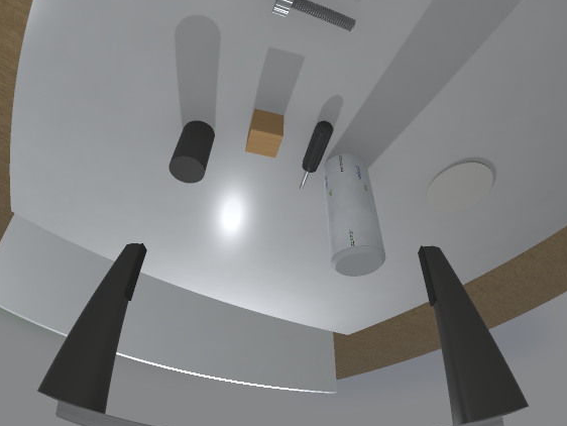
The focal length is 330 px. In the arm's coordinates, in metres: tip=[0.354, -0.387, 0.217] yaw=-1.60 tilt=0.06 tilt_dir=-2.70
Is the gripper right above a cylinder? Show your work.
Cylinder: at (192, 152)
Going straight down, the gripper lands at: (288, 32)
Gap right in the picture ≈ -0.094 m
Gap up in the picture ≈ -0.095 m
Picture right, in the arm's axes = (cos(yaw), sin(yaw)) = (cos(-1.60), sin(-1.60)) = (-0.029, -1.000)
Picture up, in the arm's axes = (-sin(yaw), cos(yaw)) = (1.000, -0.029)
Move = gap right × picture right + gap up × picture up = -0.094 × (-0.029, -1.000) + (-0.095) × (1.000, -0.029) = (-0.092, 0.097) m
Goal = tip + move = (0.354, -0.387) + (-0.092, 0.097) = (0.262, -0.290) m
Distance to move = √((-0.092)² + 0.097²) = 0.134 m
Lined up (within 0.02 m)? 0.134 ≥ 0.02, so no
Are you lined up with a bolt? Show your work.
Bolt: at (309, 7)
Going straight down, the gripper lands at: (288, 32)
Gap right in the picture ≈ 0.018 m
Gap up in the picture ≈ 0.030 m
Picture right, in the arm's axes = (cos(yaw), sin(yaw)) = (cos(-1.60), sin(-1.60)) = (-0.029, -1.000)
Picture up, in the arm's axes = (-sin(yaw), cos(yaw)) = (1.000, -0.029)
Move = gap right × picture right + gap up × picture up = 0.018 × (-0.029, -1.000) + 0.030 × (1.000, -0.029) = (0.029, -0.019) m
Goal = tip + move = (0.354, -0.387) + (0.029, -0.019) = (0.383, -0.406) m
Distance to move = √(0.029² + (-0.019)²) = 0.035 m
Lined up (within 0.02 m)? 0.035 ≥ 0.02, so no
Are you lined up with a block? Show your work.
Block: at (264, 133)
Going straight down, the gripper lands at: (288, 32)
Gap right in the picture ≈ -0.023 m
Gap up in the picture ≈ -0.088 m
Picture right, in the arm's axes = (cos(yaw), sin(yaw)) = (cos(-1.60), sin(-1.60)) = (-0.029, -1.000)
Picture up, in the arm's axes = (-sin(yaw), cos(yaw)) = (1.000, -0.029)
Move = gap right × picture right + gap up × picture up = -0.023 × (-0.029, -1.000) + (-0.088) × (1.000, -0.029) = (-0.087, 0.026) m
Goal = tip + move = (0.354, -0.387) + (-0.087, 0.026) = (0.267, -0.361) m
Distance to move = √((-0.087)² + 0.026²) = 0.091 m
Lined up (within 0.02 m)? 0.091 ≥ 0.02, so no
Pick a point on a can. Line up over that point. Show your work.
Can: at (351, 217)
Going straight down, the gripper lands at: (288, 32)
Gap right in the picture ≈ 0.058 m
Gap up in the picture ≈ -0.141 m
Picture right, in the arm's axes = (cos(yaw), sin(yaw)) = (cos(-1.60), sin(-1.60)) = (-0.029, -1.000)
Picture up, in the arm's axes = (-sin(yaw), cos(yaw)) = (1.000, -0.029)
Move = gap right × picture right + gap up × picture up = 0.058 × (-0.029, -1.000) + (-0.141) × (1.000, -0.029) = (-0.143, -0.054) m
Goal = tip + move = (0.354, -0.387) + (-0.143, -0.054) = (0.211, -0.441) m
Distance to move = √((-0.143)² + (-0.054)²) = 0.153 m
Already lined up (within 0.02 m)? 0.153 ≥ 0.02, so no
